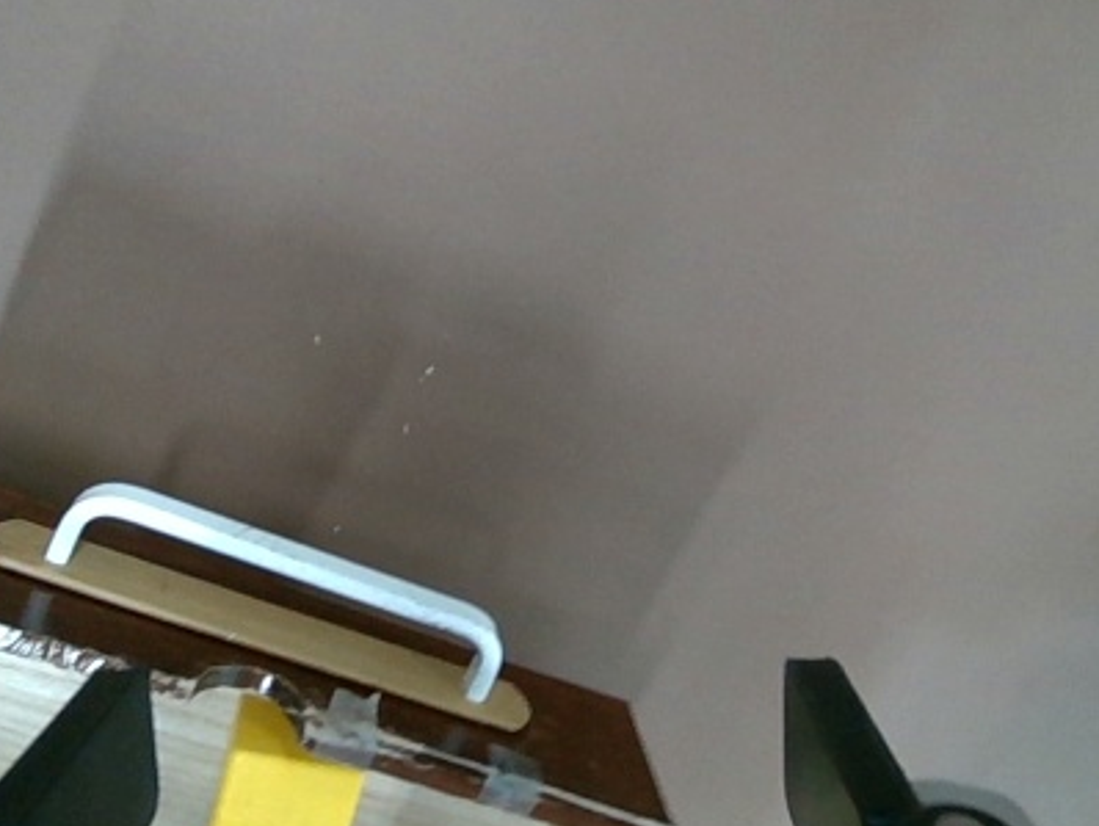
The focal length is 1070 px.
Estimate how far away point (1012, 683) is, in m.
0.62
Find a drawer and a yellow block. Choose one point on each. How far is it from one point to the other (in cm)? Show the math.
Drawer: at (180, 736), depth ≈ 42.2 cm
Yellow block: at (283, 824), depth ≈ 38.2 cm
Offset in the image plane ≈ 5.3 cm
Depth offset = 42.2 − 38.2 = 4.0 cm
Total distance = √(offset in the image plane² + depth offset²) = √(5.3² + 4.0²) = 6.6 cm
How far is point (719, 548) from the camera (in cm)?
56.7
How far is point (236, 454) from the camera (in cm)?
51.7
